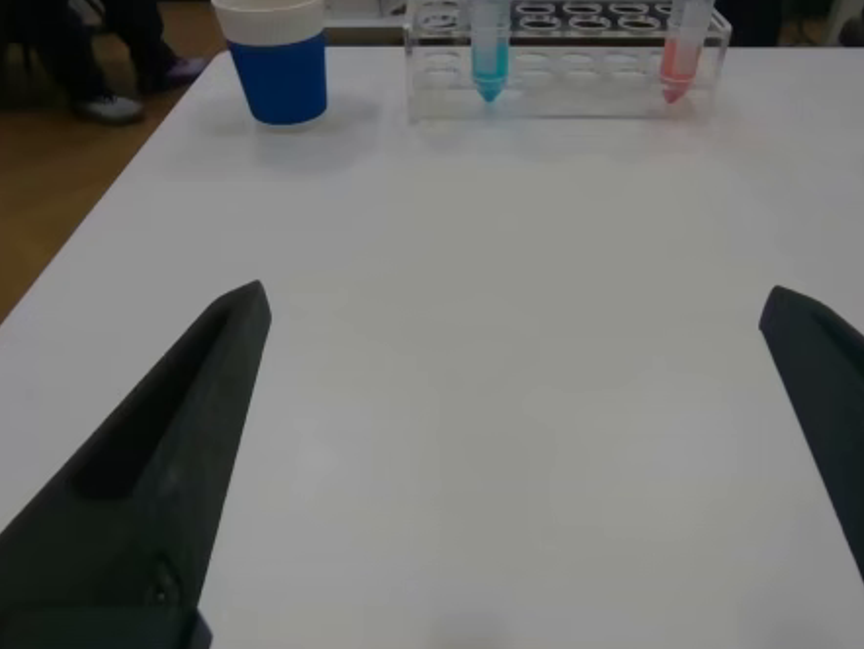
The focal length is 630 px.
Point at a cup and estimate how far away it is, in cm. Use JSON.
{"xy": [270, 10], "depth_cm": 41.2}
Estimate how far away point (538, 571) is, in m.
0.23
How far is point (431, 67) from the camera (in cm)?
48.5
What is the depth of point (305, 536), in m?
0.24
